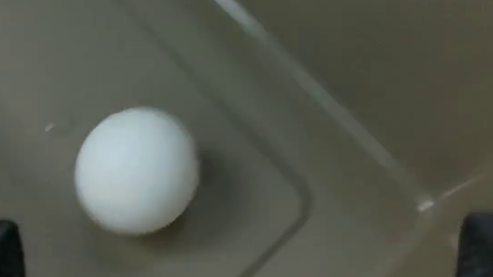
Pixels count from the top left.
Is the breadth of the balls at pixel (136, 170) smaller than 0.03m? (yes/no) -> No.
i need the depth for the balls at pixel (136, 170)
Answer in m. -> 0.264m.
